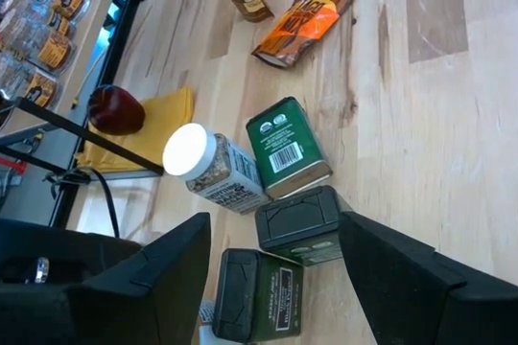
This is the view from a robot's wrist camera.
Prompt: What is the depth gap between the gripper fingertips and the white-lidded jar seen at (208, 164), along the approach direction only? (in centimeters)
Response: 12.8 cm.

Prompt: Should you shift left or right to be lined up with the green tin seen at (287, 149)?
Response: Right.

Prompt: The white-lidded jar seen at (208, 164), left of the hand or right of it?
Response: Left.

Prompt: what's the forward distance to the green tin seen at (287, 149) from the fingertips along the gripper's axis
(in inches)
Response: 6.8 in.

